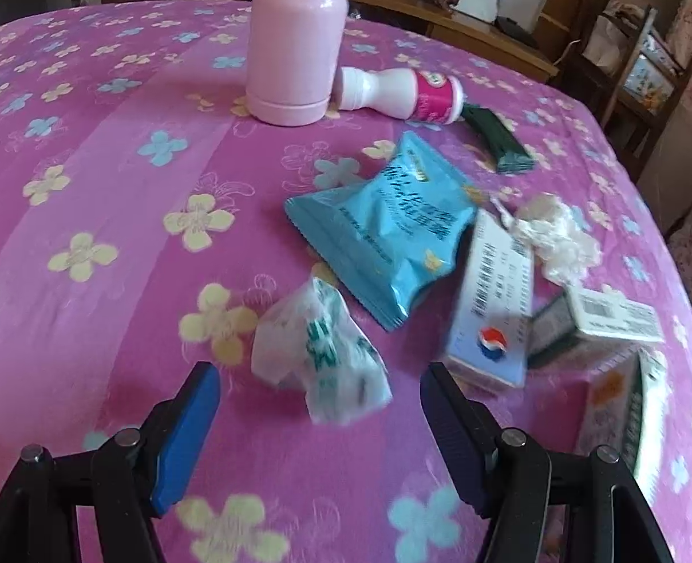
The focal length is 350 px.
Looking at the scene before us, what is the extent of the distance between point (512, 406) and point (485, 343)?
0.141 ft

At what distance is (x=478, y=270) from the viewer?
18.6cm

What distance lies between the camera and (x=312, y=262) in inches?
7.39

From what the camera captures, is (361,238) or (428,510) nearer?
(428,510)

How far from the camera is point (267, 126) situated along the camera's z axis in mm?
248

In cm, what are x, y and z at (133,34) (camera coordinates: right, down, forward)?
(-29.2, -35.2, 33.6)

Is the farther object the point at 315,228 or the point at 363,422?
the point at 315,228

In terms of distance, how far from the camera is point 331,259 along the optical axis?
0.183 metres

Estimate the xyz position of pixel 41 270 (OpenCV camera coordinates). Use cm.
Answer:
(-16.9, -0.6, 14.2)

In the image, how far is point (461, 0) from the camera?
1076 mm

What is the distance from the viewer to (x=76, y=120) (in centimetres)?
21.4

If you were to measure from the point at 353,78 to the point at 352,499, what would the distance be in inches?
11.36

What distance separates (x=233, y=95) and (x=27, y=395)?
0.903ft

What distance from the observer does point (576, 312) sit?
14.5 cm

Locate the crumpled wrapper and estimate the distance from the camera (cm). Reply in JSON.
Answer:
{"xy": [320, 348], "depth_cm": 12.8}

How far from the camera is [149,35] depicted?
336 mm

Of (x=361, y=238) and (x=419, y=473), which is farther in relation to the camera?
(x=361, y=238)

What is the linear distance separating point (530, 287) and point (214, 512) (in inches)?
7.87
